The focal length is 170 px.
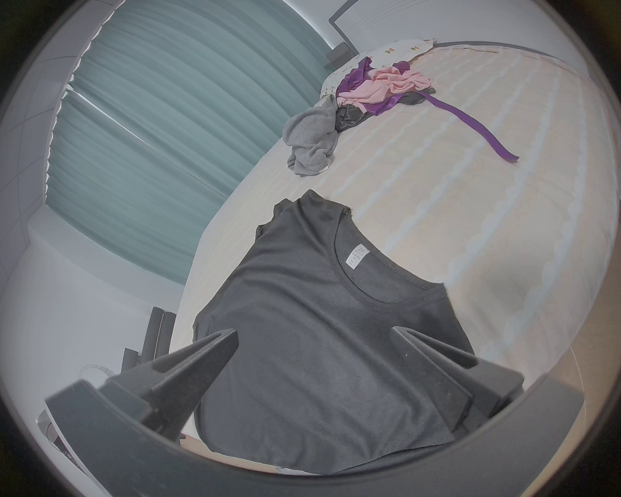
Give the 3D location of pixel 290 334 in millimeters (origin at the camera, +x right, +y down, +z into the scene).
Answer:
(-28, 119, 218)

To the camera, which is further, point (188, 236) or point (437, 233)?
point (188, 236)

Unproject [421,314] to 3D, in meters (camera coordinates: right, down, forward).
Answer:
(0.102, 0.060, 0.131)

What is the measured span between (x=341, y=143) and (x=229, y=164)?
139.6cm

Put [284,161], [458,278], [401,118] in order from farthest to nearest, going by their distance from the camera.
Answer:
[284,161], [401,118], [458,278]

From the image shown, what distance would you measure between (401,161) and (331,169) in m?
0.169

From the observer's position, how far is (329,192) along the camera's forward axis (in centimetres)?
32.1

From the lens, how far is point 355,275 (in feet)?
0.653

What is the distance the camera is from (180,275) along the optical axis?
82.27 inches

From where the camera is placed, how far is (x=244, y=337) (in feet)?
0.920

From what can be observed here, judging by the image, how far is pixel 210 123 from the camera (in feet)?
3.566

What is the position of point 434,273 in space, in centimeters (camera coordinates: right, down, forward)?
(12.4, 2.5, 14.2)

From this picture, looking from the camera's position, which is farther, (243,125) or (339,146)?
(243,125)

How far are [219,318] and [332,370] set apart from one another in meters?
0.334

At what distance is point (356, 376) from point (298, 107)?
175.1cm

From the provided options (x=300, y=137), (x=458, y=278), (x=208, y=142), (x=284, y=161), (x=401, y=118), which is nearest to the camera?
(x=458, y=278)

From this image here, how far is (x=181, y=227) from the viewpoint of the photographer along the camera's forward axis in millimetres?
1634

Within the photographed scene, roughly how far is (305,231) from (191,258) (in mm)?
2298

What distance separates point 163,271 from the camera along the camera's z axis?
195.5 centimetres

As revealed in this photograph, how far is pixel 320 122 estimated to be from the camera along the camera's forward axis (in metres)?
0.380

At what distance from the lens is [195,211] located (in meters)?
1.564

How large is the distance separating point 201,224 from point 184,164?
69.0cm

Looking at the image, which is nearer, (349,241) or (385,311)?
(385,311)
